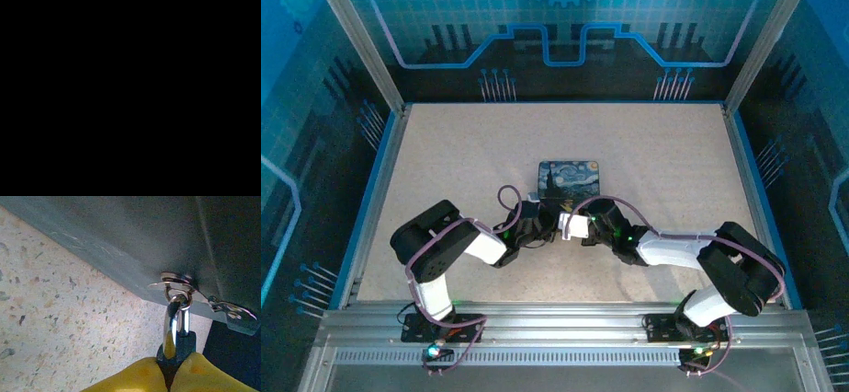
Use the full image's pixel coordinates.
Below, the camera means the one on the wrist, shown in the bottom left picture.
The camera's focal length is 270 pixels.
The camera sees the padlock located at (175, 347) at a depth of 95 millimetres.
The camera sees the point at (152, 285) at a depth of 119 millimetres.
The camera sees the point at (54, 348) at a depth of 122 millimetres.
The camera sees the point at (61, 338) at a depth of 124 millimetres.
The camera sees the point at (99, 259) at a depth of 105 millimetres.
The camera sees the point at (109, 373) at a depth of 181 millimetres.
